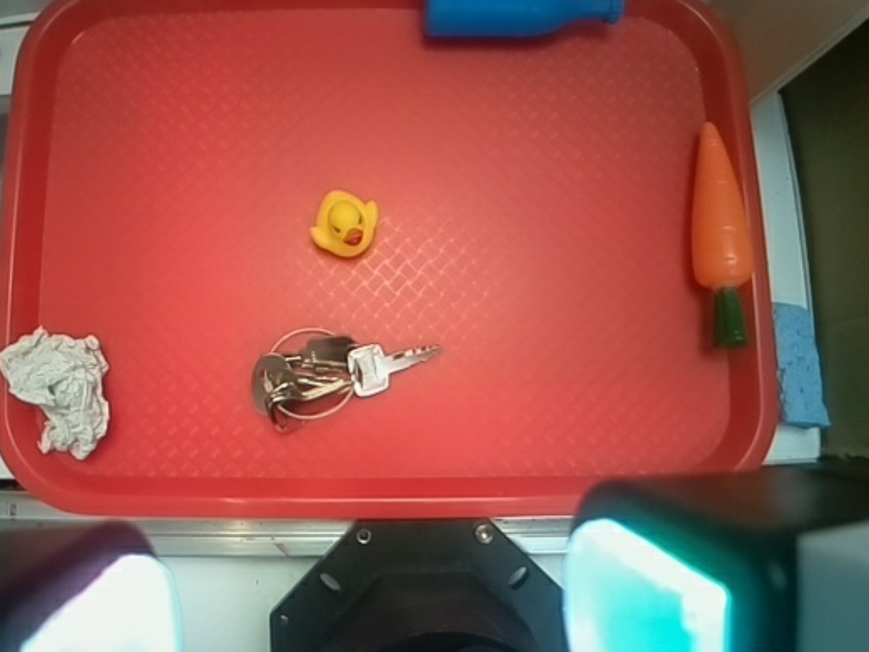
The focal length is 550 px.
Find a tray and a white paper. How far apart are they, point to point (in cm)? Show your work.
Tray: pixel (536, 293), depth ≈ 29.3 cm
White paper: pixel (59, 390), depth ≈ 26.3 cm
Difference in the image plane ≈ 24.6 cm
Depth difference = 29.3 − 26.3 = 3.0 cm
Total distance = √(difference in the image plane² + depth difference²) = √(24.6² + 3.0²) = 24.8 cm
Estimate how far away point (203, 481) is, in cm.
27.9
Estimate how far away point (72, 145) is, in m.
0.298
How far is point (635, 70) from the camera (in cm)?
30.3
